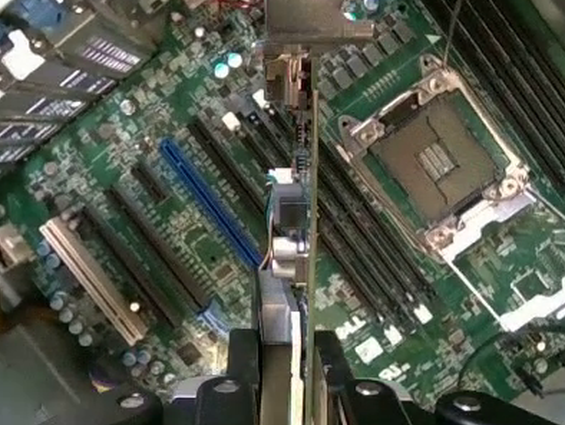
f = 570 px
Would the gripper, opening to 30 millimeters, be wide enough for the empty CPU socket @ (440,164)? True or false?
false

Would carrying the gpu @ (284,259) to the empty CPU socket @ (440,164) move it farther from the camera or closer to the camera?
farther

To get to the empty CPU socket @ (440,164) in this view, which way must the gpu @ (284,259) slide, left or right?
right

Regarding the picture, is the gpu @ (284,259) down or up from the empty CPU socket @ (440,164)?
down

